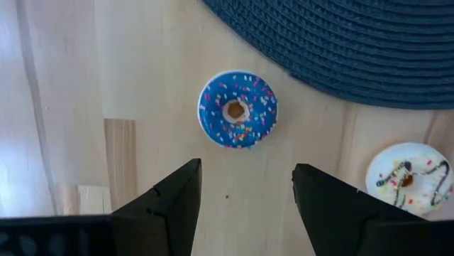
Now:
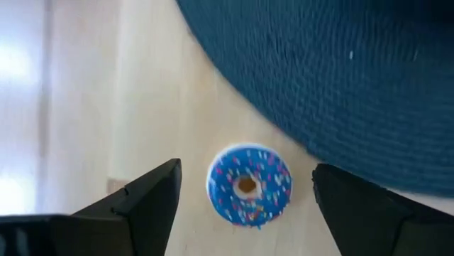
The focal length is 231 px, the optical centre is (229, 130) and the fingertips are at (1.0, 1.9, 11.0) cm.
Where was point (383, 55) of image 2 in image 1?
out of view
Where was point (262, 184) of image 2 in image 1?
[249, 106]
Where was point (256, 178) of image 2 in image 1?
[243, 101]
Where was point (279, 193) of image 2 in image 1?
[265, 113]
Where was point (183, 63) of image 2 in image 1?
out of view
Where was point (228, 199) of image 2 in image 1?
[219, 123]
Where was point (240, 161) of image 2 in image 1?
[227, 87]
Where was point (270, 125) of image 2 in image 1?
[254, 51]
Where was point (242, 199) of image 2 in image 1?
[232, 122]
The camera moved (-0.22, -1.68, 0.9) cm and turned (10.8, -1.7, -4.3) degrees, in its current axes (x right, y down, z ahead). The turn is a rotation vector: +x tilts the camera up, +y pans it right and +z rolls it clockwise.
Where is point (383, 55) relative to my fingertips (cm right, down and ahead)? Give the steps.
In image 1: out of view, so can't triangulate
Depth by eye ≈ 13.1 cm
Right of the camera ≈ 8.9 cm
Down from the camera ≈ -4.3 cm
From the fingertips = (right, down, depth) - fingertips = (8.9, -4.3, 13.1) - (1.0, 1.9, 11.0) = (7.9, -6.2, 2.1) cm
Would the fingertips close on that exact spot? no
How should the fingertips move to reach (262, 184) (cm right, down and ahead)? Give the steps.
In image 1: (249, 106)
Lens distortion: small
Without the rotation = (249, 106) rotated by (-10.8, 1.7, 4.3) degrees = (256, 151)
Parallax in y = 151 - 184 = -33 px
Pixels from centre = 151 - 130 = 21 px
Depth = (focal length × move down - pixels from centre × move ahead) / parallax = (231 × (-1.68) - 21 × 0.9) / (-33) = (-388.08 - 18.9) / (-33) = -406.98 / (-33) = 12.3 cm
Right of the camera = (x - centre x) × depth / focal length = (262 - 229) × 12.3 / 231 = 1.8 cm
Down from the camera = (y - centre y) × depth / focal length = (184 - 130) × 12.3 / 231 = 2.9 cm
From the fingertips = (right, down, depth) - fingertips = (1.8, 2.9, 12.3) - (1.0, 1.9, 11.0) = (0.8, 1.0, 1.3) cm
Would the fingertips close on that exact spot? maybe
